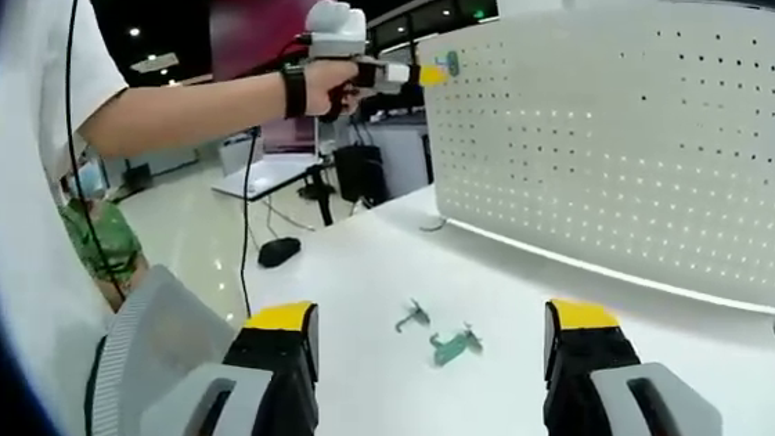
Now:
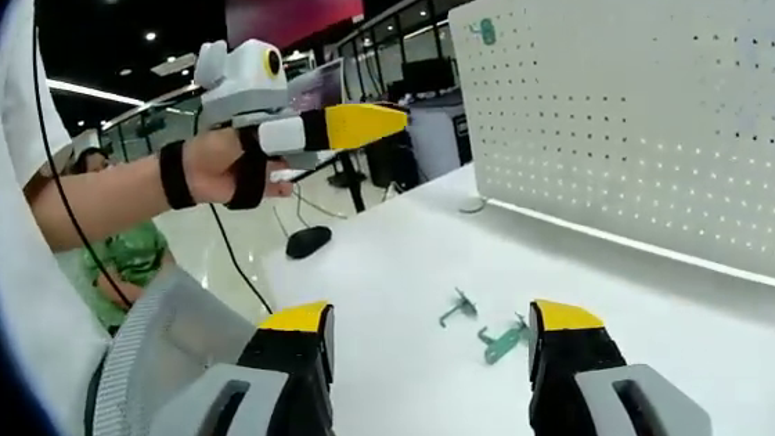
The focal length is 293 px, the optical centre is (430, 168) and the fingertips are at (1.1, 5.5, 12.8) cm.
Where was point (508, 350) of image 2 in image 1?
[457, 355]
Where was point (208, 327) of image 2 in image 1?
[191, 328]
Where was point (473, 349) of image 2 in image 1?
[425, 353]
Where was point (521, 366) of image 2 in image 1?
[470, 370]
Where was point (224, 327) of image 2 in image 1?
[206, 329]
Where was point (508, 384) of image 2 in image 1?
[459, 386]
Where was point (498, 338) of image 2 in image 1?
[446, 343]
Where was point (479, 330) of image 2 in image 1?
[431, 336]
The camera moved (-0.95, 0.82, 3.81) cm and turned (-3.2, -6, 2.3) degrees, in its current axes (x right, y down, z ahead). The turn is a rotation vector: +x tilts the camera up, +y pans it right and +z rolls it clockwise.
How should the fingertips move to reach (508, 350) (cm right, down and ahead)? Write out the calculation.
In image 1: (457, 355)
Lens distortion: large, but it mostly cancels out here
Without the rotation = (457, 355) rotated by (3.2, 6, -2.3) degrees = (494, 334)
Disparity in y = 334 - 350 = -16 px
Pixels from centre = 334 - 168 = 166 px
Depth = (focal length · move down - pixels from centre · move ahead) / disparity = (293 · 0.82 - 166 · 3.81) / (-16) = (240.26 - 632.46) / (-16) = -392.2 / (-16) = 24.5 cm
Right of the camera ≈ 7.8 cm
Down from the camera ≈ 18.3 cm
From the fingertips = (right, down, depth) - fingertips = (7.8, 18.3, 24.5) - (1.1, 5.5, 12.8) = (6.7, 12.8, 11.7) cm
Between the fingers? no
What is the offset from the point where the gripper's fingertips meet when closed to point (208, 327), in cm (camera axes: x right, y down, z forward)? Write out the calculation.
In image 1: (191, 328)
Lens distortion: too large to triangulate
Depth by eye ≈ 19.1 cm
Right of the camera ≈ -21.7 cm
Down from the camera ≈ 15.5 cm
From the fingertips = (right, down, depth) - fingertips = (-21.7, 15.5, 19.1) - (1.1, 5.5, 12.8) = (-22.8, 10.0, 6.3) cm
Between the fingers? no
